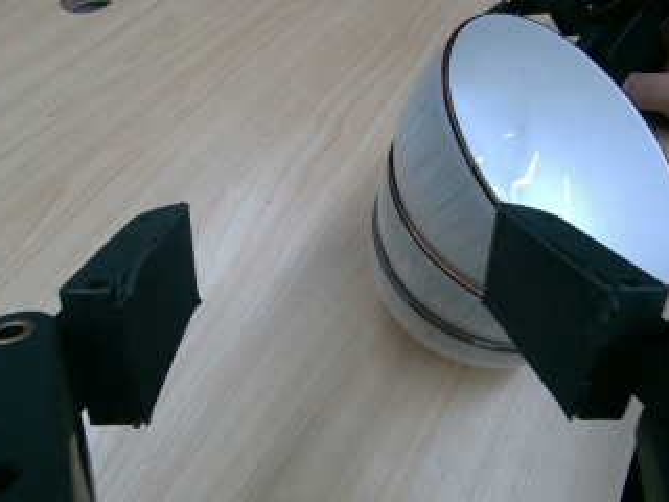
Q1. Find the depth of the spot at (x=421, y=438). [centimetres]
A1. 22.0

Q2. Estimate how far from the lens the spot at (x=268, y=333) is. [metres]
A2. 0.243

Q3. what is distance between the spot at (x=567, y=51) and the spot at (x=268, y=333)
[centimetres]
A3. 19.2

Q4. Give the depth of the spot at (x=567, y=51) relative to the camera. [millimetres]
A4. 193

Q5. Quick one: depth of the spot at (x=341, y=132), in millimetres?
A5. 325

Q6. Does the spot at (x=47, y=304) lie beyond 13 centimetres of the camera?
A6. yes

